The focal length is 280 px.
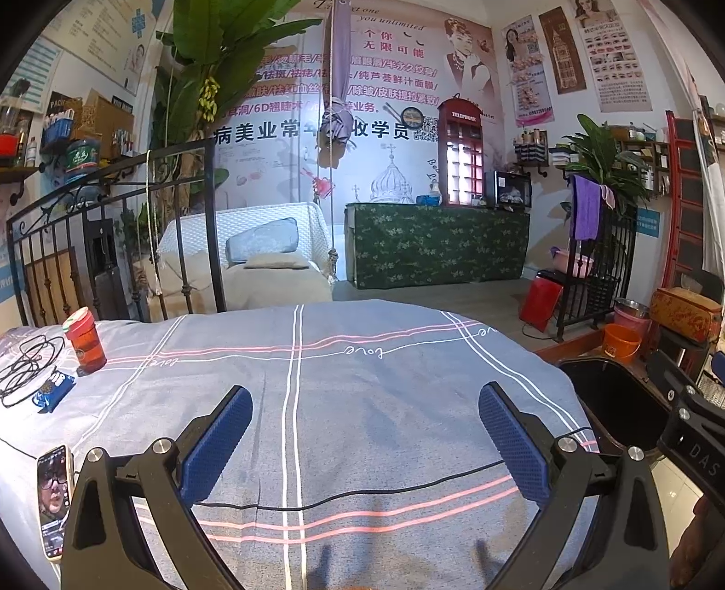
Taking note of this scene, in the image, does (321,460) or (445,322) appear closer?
(321,460)

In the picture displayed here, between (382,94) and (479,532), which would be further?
(382,94)

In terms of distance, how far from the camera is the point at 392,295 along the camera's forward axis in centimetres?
231.4

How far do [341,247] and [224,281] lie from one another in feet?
4.80

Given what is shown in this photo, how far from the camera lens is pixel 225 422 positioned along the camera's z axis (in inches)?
3.18

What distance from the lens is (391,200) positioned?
106.65 inches

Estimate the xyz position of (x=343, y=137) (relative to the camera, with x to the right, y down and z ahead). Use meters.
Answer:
(-0.158, -1.319, 2.101)

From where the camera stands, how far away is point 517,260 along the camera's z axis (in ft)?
8.88

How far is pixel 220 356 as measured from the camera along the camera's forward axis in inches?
17.30

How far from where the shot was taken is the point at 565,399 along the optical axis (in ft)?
0.92

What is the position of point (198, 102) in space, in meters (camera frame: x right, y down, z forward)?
(-1.192, -1.421, 1.446)

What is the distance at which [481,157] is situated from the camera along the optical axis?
268.7cm

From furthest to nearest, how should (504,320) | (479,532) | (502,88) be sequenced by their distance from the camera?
1. (502,88)
2. (504,320)
3. (479,532)

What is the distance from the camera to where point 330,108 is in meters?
2.03

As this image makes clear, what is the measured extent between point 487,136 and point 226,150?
111.17 inches

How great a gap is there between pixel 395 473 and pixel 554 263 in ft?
6.20

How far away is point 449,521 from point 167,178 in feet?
8.49
